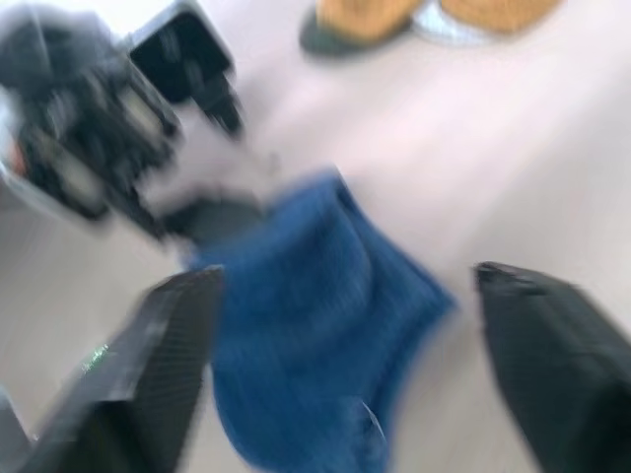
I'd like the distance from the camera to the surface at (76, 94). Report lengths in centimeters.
approx. 15.6cm
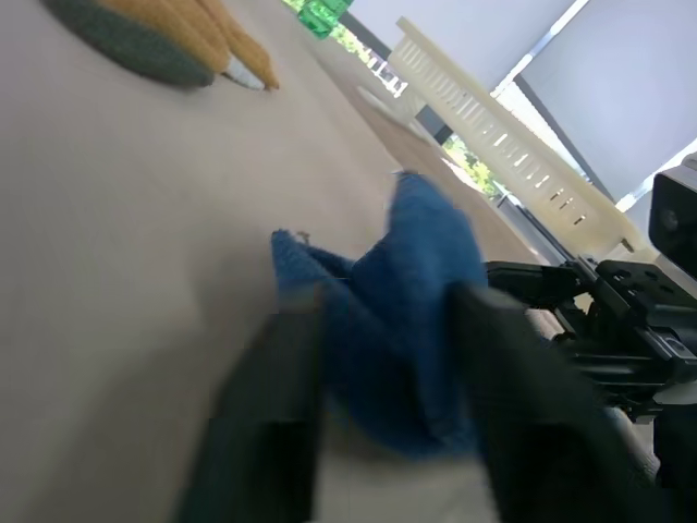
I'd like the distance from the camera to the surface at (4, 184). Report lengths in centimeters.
approx. 9.3cm
